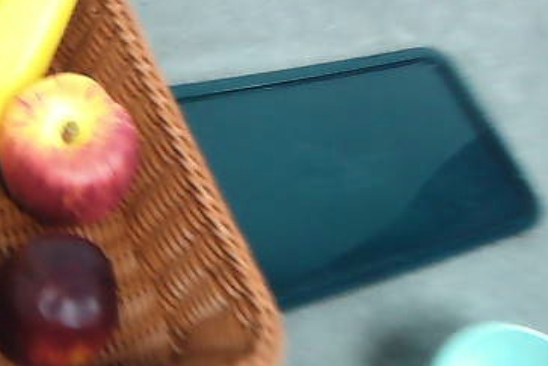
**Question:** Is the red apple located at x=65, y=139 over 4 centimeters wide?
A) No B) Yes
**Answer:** B)

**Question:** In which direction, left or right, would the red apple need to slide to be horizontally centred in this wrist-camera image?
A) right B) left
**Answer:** A)

